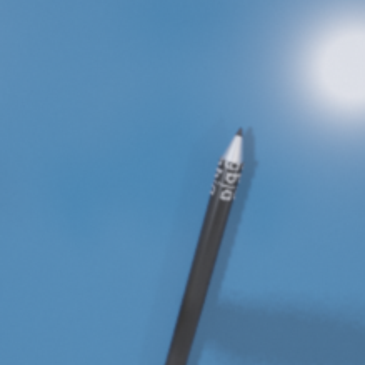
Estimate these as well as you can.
How far does the camera sit from pixel x=338, y=84 in cm? Answer: approx. 16.7 cm
How far does the camera sit from the pen at x=192, y=304 in cm? Answer: approx. 18.0 cm
How far does the camera sit from pixel x=75, y=348 in cm? Answer: approx. 19.5 cm
How far does the camera sit from pixel x=317, y=48 in cm? Answer: approx. 16.4 cm
How far does the camera sit from pixel x=77, y=103 in cm? Answer: approx. 17.0 cm
How far does the camera sit from pixel x=32, y=198 in cm? Answer: approx. 17.9 cm
